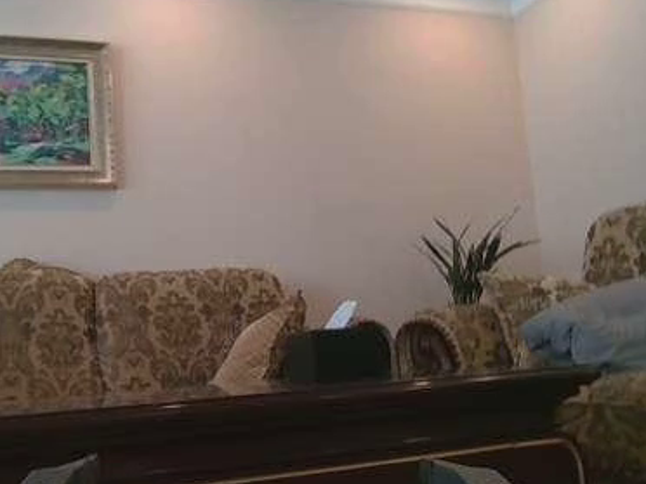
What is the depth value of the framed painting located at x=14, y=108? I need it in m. 2.79m
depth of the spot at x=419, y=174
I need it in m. 3.58m
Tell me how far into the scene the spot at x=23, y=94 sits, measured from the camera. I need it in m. 2.82m
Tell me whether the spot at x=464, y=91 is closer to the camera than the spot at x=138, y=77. No
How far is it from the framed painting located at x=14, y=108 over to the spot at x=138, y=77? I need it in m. 0.56m
